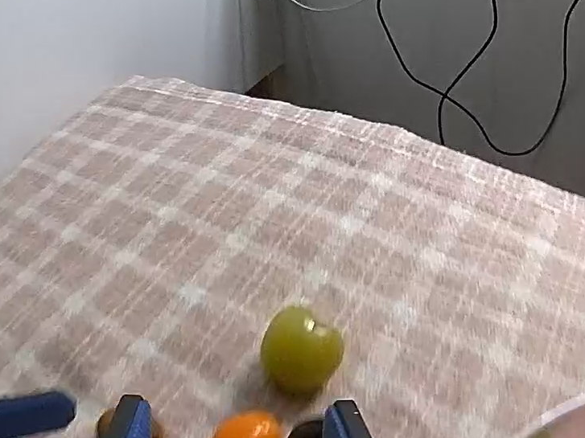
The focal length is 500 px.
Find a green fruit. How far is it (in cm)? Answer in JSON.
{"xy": [302, 349], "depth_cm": 18.8}
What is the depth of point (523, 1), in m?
0.371
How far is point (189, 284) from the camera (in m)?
0.250
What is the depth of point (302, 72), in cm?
63.5
